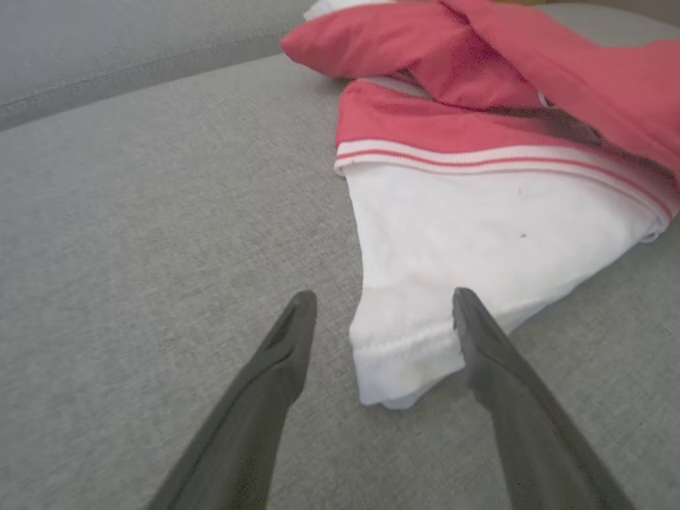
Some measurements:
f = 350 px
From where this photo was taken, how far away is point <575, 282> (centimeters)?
12.2 centimeters
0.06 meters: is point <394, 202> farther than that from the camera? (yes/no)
yes
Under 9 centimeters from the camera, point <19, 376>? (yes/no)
no
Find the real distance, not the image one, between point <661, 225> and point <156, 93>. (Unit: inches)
12.2 inches
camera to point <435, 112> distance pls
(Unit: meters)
0.186 meters
